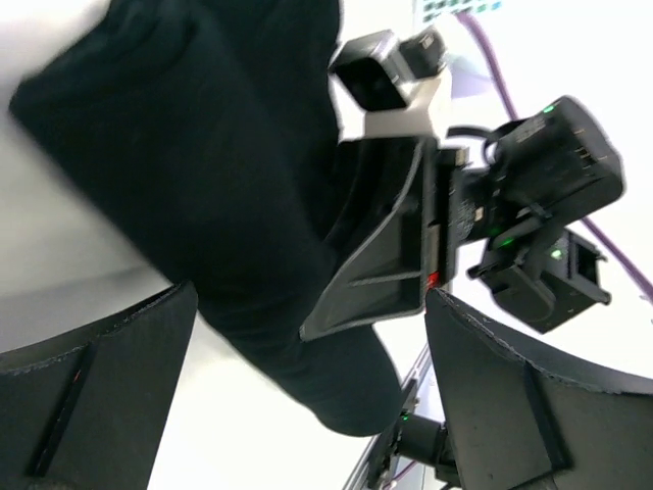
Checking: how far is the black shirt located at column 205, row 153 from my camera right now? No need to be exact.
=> It's roughly 5in from the lens.
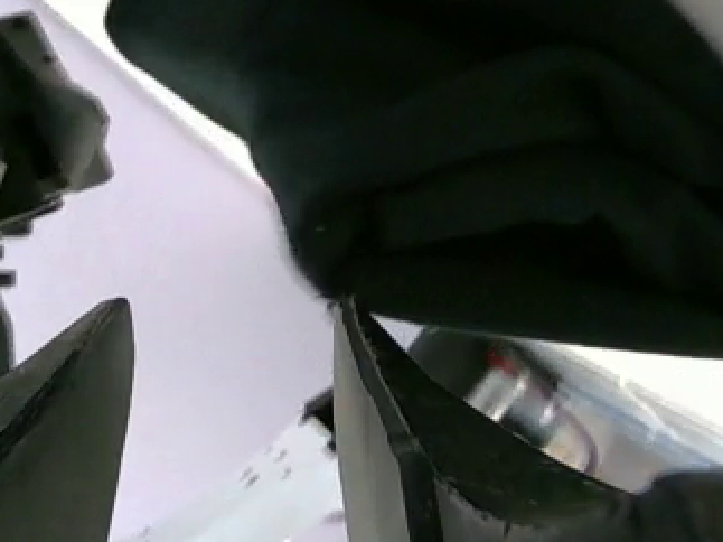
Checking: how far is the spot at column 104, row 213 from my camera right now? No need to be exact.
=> It's roughly 35in from the lens.
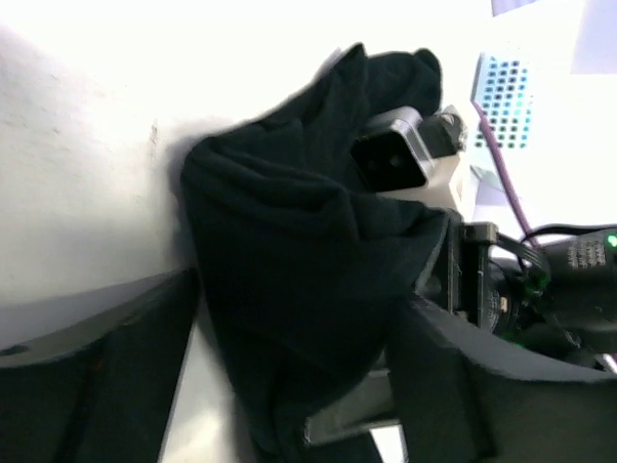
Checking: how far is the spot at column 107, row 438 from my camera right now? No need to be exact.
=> It's roughly 3in from the lens.
